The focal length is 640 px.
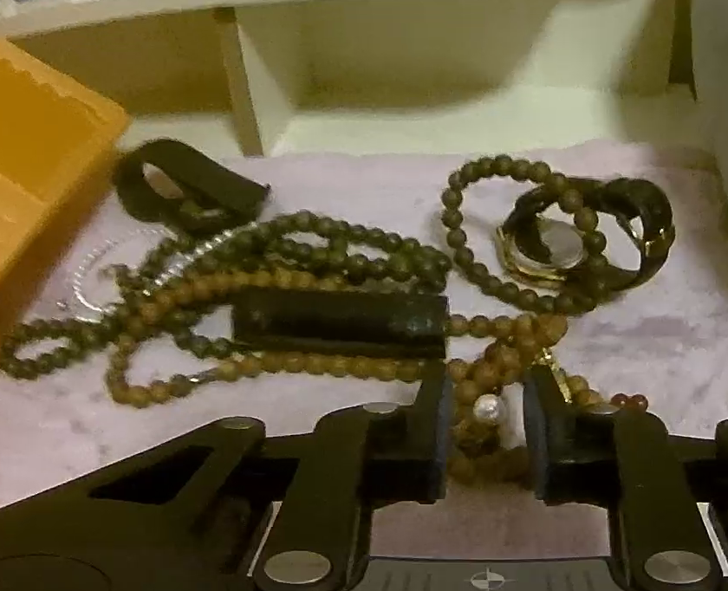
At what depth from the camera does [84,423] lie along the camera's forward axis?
21.4cm

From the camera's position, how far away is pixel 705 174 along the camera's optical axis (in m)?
0.26

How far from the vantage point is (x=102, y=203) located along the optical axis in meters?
0.32

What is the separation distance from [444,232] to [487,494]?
4.72 inches

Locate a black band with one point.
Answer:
(185,185)

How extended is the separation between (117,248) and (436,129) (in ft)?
0.58

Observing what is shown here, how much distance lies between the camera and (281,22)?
1.099ft

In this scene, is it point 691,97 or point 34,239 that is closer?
point 34,239

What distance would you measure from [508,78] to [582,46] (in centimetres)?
4.9

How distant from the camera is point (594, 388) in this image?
0.19m

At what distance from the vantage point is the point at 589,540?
0.517ft

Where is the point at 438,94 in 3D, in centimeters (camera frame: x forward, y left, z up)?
(36.5, -4.2, 11.8)

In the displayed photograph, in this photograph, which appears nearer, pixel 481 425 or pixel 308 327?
pixel 481 425

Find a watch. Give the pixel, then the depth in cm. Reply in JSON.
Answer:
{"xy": [558, 246], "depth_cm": 24.1}

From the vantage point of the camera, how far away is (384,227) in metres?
0.27

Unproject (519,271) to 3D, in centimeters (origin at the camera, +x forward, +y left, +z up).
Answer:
(23.2, -5.7, 0.8)

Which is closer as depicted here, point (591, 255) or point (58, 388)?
point (591, 255)

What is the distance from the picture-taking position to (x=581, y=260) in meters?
0.23

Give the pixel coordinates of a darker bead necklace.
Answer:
(349,246)

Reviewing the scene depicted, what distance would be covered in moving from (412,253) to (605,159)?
0.348 ft
